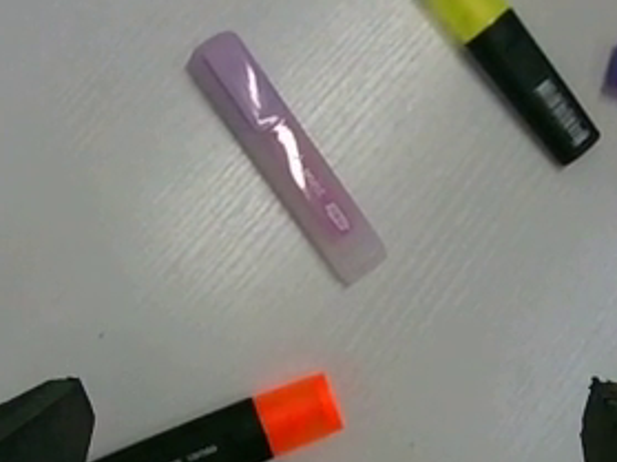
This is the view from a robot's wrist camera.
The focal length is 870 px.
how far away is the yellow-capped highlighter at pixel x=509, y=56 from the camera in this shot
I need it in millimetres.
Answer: 388 mm
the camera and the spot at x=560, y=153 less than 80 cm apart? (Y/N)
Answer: Y
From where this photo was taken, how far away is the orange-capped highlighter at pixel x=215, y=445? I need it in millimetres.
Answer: 348 mm
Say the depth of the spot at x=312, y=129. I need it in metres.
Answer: 0.383 m
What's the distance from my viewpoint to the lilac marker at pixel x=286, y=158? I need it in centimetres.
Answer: 37.2 cm
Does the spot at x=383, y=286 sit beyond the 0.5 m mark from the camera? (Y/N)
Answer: N
